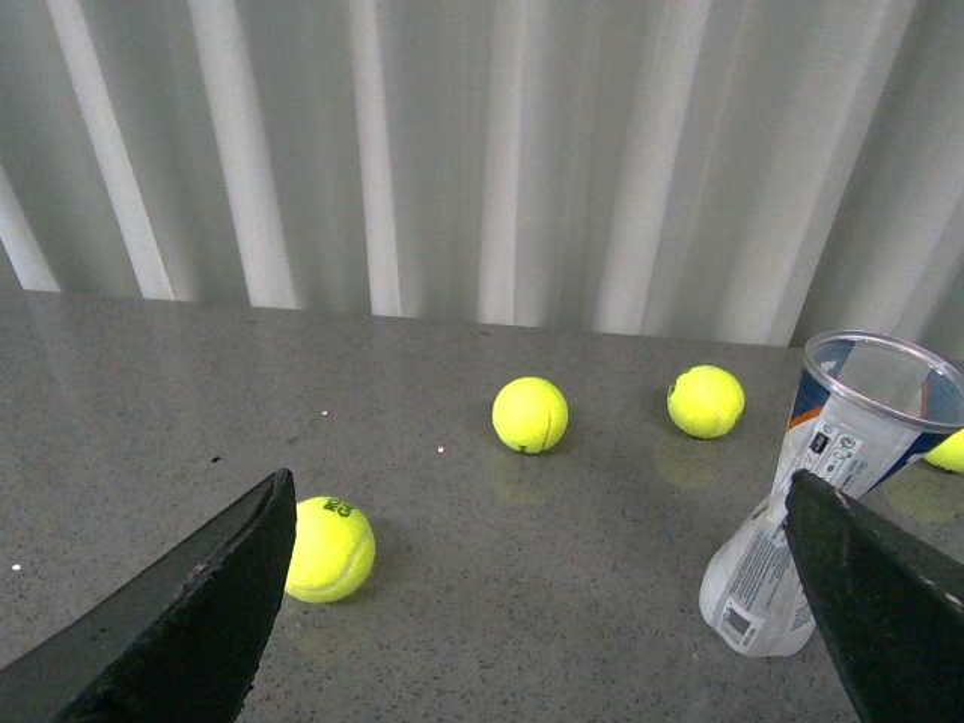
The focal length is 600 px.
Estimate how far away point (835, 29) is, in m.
0.563
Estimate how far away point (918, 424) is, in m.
0.260
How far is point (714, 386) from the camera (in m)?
0.546
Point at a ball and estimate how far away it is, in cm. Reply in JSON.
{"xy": [333, 556], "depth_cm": 36.8}
